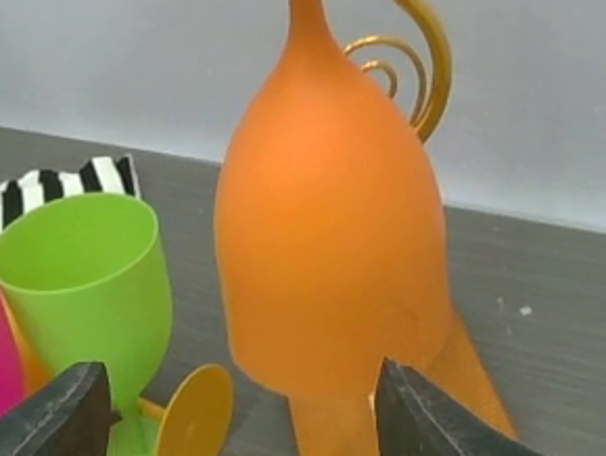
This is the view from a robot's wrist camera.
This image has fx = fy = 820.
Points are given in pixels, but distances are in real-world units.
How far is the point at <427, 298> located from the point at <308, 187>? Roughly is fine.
About 0.06 metres apart.
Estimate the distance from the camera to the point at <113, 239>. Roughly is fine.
I'd estimate 0.43 metres.
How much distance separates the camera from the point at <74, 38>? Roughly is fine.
Estimated at 0.79 metres.
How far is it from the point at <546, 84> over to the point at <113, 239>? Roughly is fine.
Close to 0.35 metres.
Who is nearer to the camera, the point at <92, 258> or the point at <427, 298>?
It's the point at <427, 298>.
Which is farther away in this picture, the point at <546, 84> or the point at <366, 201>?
I'd go with the point at <546, 84>.
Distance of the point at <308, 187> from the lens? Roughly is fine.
Roughly 0.24 metres from the viewpoint.
